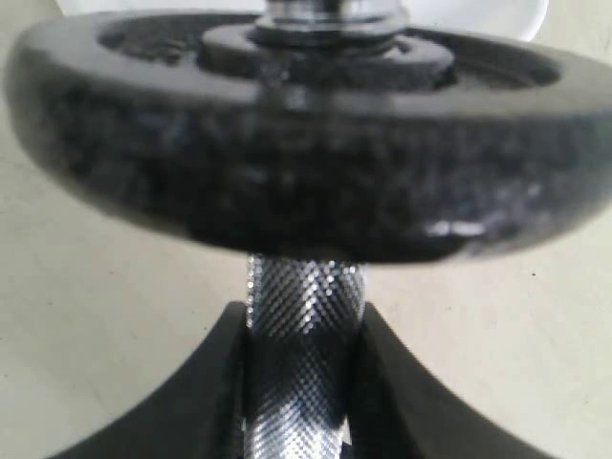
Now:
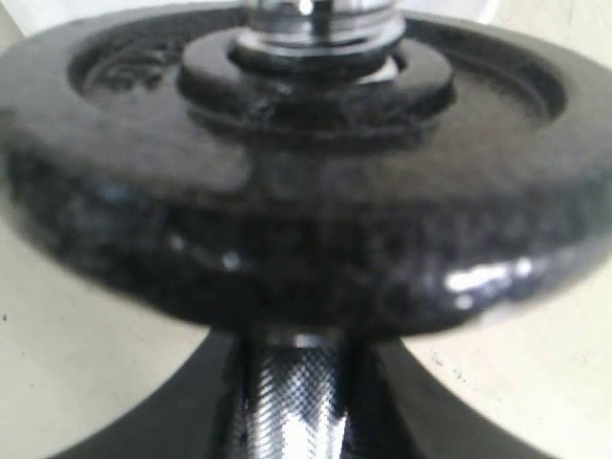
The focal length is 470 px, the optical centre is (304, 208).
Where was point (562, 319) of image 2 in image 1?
[568, 356]
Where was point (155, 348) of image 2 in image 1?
[146, 345]
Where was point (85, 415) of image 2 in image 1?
[60, 412]
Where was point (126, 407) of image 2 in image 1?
[106, 407]
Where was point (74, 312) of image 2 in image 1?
[61, 295]
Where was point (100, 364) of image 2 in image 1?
[84, 357]
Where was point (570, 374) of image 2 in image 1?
[569, 413]
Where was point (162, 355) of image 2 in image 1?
[152, 353]
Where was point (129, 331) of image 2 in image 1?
[120, 323]
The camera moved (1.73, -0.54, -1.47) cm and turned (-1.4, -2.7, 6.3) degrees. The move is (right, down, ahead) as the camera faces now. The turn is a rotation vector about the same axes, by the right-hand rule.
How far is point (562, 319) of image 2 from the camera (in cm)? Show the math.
Same point in image 1: (568, 356)
Lens distortion: small
Corrected for the turn = (568, 356) rotated by (1.4, 2.7, -6.3) degrees = (611, 316)
Shift in x = 611 - 562 = 49 px
Pixels from centre = 611 - 304 = 307 px
Depth = (focal length * move right - pixels from centre * move ahead) / shift = (470 * 1.73 - 307 * (-1.47)) / 49 = (813.1 - (-451.29)) / 49 = 1264.39 / 49 = 25.8 cm
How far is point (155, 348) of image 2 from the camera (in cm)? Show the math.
Same point in image 1: (146, 345)
Lens distortion: small
Corrected for the turn = (146, 345) rotated by (1.4, 2.7, -6.3) degrees = (186, 346)
Shift in x = 186 - 155 = 31 px
Pixels from centre = 186 - 304 = -118 px
Depth = (focal length * move right - pixels from centre * move ahead) / shift = (470 * 1.73 - (-118) * (-1.47)) / 31 = (813.1 - 173.46) / 31 = 639.64 / 31 = 20.6 cm
